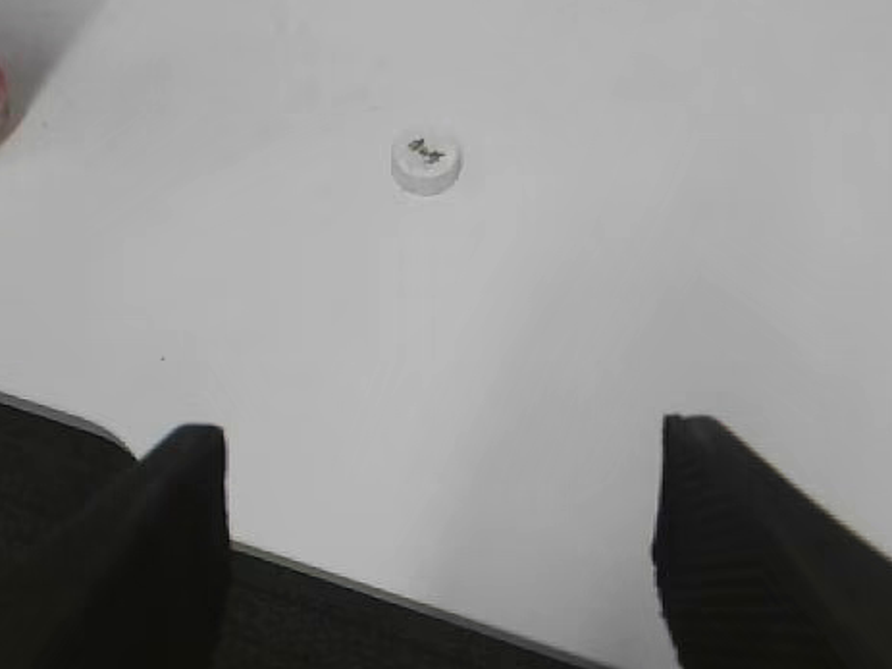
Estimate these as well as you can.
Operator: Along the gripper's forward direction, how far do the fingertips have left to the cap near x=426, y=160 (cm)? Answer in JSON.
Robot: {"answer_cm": 29.5}
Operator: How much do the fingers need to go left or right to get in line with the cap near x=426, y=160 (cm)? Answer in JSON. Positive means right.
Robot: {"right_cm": -0.5}
